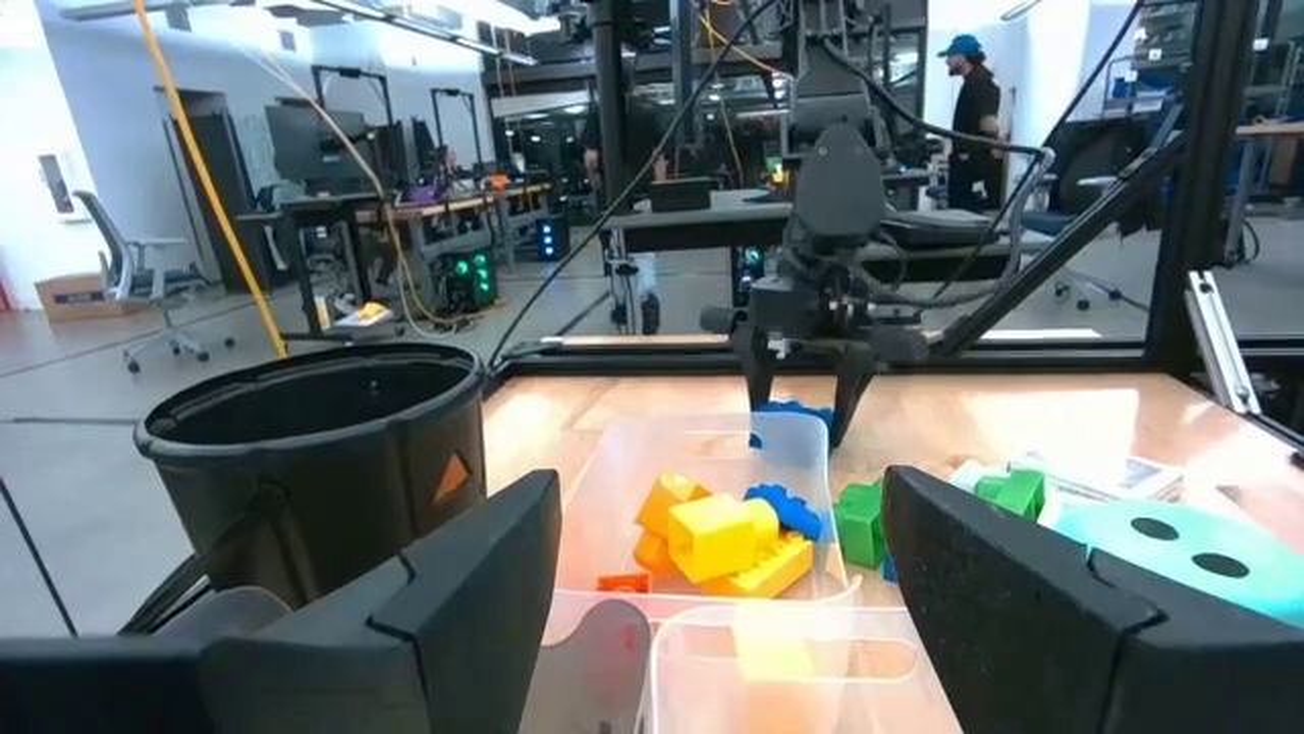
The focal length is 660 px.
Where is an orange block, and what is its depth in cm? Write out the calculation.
Location: (677, 488)
Endpoints: (643, 527), (690, 479)
Span in pixels = √((690 − 643)² + (527 − 479)²) = 67 px
Physical span ≈ 4.2 cm
Depth = focal length × physical span ÷ span in pixels = 660 × 4.2 ÷ 67 = 41.4 cm
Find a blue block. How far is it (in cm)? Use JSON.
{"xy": [795, 512], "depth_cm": 39.4}
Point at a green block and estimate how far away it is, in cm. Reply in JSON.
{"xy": [858, 510], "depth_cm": 42.7}
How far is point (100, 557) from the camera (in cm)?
204.8
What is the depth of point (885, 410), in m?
0.642
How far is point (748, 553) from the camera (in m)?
0.365
